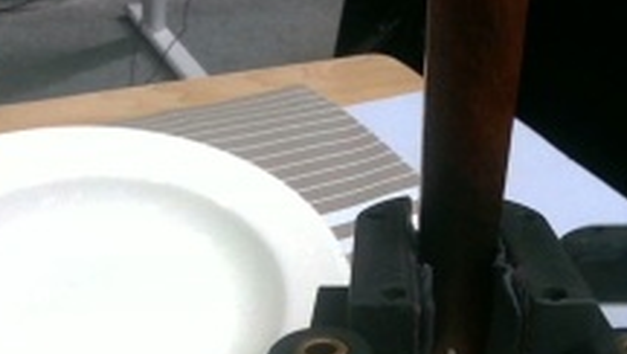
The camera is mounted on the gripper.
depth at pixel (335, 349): 7.2 centimeters
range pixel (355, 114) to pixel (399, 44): 103.7 centimeters
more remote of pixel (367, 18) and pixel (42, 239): Pixel (367, 18)
